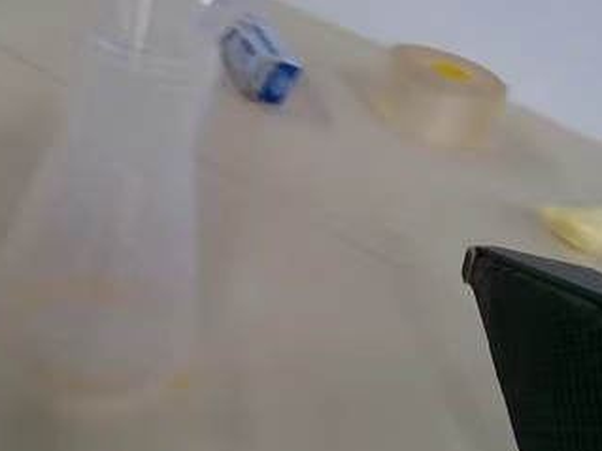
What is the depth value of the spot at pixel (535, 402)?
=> That's 0.090m.
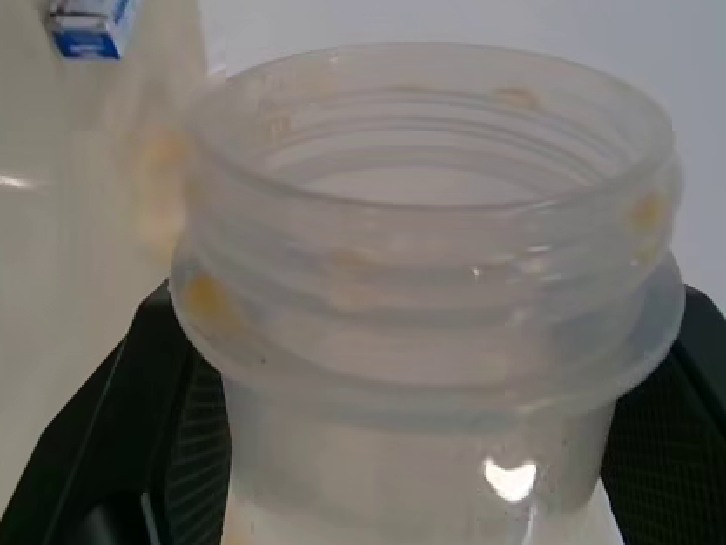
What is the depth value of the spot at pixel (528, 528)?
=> That's 0.080m.
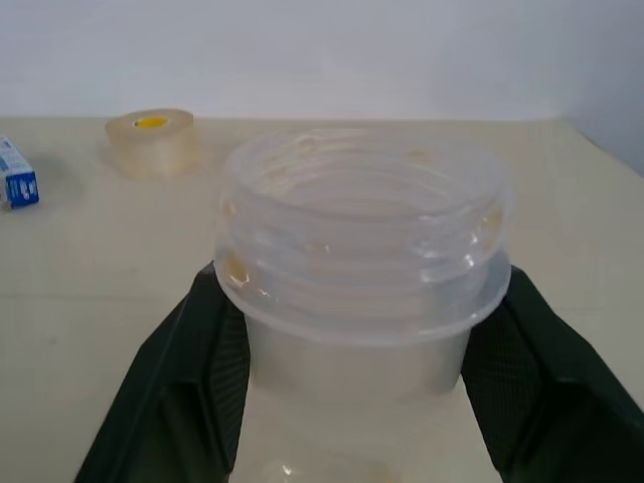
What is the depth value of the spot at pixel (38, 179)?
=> That's 0.419m.
